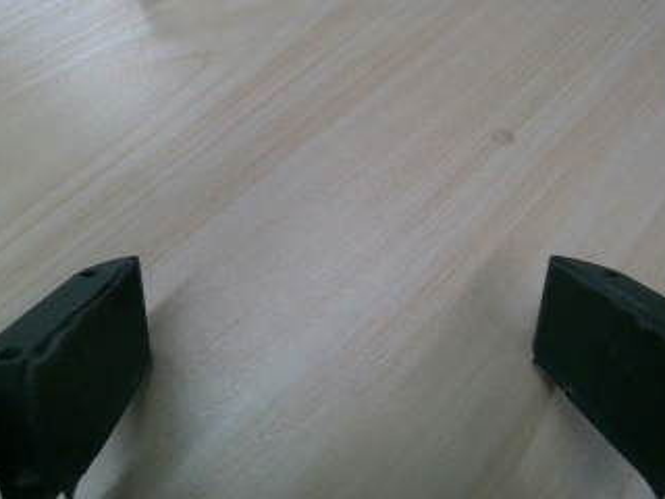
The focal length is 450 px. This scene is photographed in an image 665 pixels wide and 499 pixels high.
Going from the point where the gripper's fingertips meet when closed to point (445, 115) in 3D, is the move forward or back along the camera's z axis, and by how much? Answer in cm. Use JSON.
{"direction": "forward", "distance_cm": 2.2}

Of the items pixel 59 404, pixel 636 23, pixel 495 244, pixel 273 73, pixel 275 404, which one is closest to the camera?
pixel 59 404

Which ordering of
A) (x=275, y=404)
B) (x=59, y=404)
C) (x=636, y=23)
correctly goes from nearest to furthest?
(x=59, y=404), (x=275, y=404), (x=636, y=23)

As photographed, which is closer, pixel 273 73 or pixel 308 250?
pixel 308 250

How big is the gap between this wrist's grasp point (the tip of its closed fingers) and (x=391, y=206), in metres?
0.024

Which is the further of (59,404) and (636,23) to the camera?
(636,23)

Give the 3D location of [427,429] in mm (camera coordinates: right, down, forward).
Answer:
(19, 37, 94)

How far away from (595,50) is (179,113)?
0.135 meters

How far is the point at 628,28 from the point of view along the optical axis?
0.160 m

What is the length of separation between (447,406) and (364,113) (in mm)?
83

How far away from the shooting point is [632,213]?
0.406 feet

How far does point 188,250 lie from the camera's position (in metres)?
0.109

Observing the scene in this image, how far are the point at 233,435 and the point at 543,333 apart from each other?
0.065 meters

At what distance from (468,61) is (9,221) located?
142 millimetres

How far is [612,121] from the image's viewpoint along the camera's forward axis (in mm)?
139

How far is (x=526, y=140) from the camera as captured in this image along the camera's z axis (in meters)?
0.133

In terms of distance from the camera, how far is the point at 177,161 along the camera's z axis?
0.397 ft

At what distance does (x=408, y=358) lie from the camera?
10.1 centimetres

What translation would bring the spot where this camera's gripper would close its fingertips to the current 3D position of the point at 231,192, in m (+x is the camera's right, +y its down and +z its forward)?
(-0.027, -0.023, 0.004)

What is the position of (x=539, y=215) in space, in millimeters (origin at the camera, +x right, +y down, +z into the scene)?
(53, -9, 121)

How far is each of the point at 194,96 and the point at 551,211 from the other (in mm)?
105

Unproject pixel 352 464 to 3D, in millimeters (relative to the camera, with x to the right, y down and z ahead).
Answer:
(4, 43, 90)

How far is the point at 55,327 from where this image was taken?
0.060 m

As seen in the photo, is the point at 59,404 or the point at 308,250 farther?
the point at 308,250

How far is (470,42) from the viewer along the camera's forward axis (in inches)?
5.97

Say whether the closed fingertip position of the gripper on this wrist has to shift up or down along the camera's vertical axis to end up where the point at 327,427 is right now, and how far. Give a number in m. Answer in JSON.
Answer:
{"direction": "down", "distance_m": 0.029}

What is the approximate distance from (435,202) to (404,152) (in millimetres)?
18
